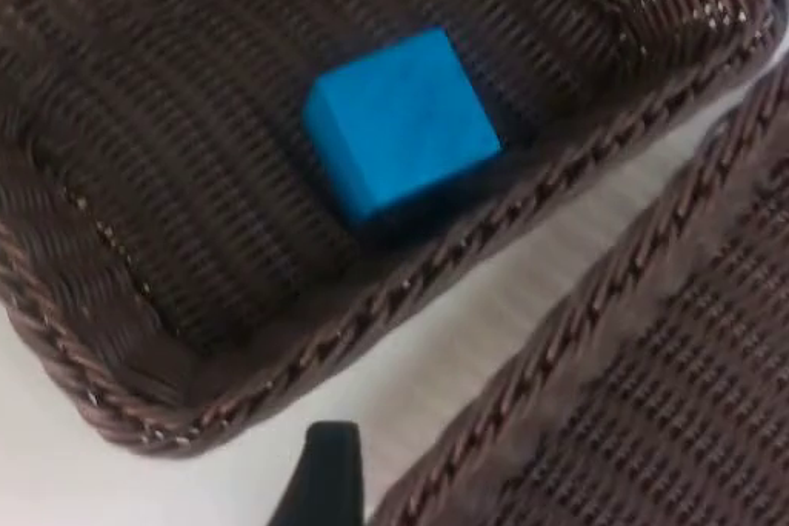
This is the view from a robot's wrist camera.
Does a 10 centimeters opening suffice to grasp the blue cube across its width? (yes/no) yes
